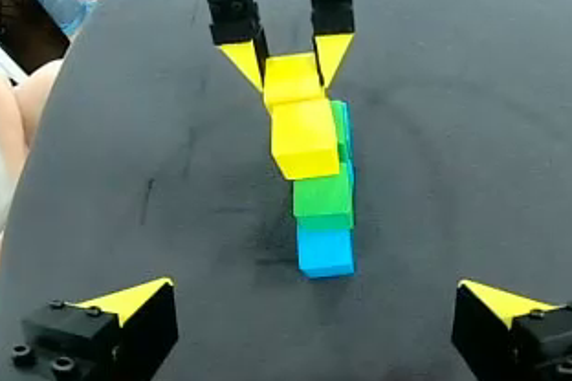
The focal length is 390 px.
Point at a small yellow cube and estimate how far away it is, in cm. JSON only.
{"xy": [292, 74], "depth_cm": 20.9}
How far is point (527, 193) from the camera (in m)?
0.241
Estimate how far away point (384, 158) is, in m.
0.274
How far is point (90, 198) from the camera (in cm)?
29.8
